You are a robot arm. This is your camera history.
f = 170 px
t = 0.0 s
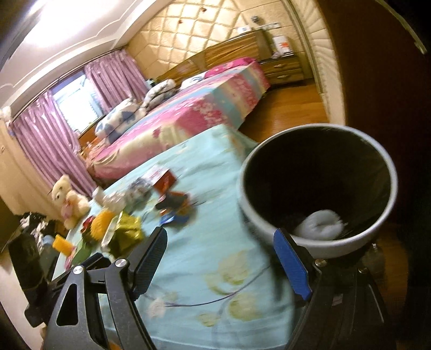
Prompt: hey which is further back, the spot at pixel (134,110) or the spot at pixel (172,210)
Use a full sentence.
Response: Checking the spot at pixel (134,110) against the spot at pixel (172,210), the farther from the camera turns out to be the spot at pixel (134,110).

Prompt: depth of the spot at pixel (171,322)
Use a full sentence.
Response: From the lens, the spot at pixel (171,322) is about 13.1 centimetres away.

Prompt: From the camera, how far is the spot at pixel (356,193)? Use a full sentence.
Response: The camera depth at the spot at pixel (356,193) is 17.9 centimetres.

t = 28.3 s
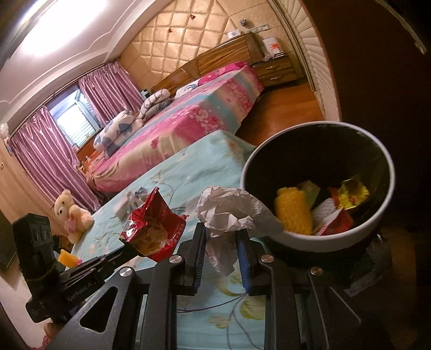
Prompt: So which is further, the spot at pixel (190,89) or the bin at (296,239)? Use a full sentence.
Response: Comparing the bin at (296,239) and the spot at pixel (190,89), the more distant object is the spot at pixel (190,89).

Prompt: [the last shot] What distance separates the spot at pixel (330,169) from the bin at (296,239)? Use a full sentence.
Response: As the crow flies, the spot at pixel (330,169) to the bin at (296,239) is 17.3 centimetres.

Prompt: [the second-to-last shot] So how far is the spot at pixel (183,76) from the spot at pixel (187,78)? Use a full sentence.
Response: The distance from the spot at pixel (183,76) to the spot at pixel (187,78) is 31.1 centimetres.

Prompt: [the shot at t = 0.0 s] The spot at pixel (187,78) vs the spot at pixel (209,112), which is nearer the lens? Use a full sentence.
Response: Of the spot at pixel (187,78) and the spot at pixel (209,112), the shallower in depth is the spot at pixel (209,112).

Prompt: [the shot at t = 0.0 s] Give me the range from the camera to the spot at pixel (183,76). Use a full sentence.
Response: The picture puts the spot at pixel (183,76) at a depth of 227.5 centimetres.

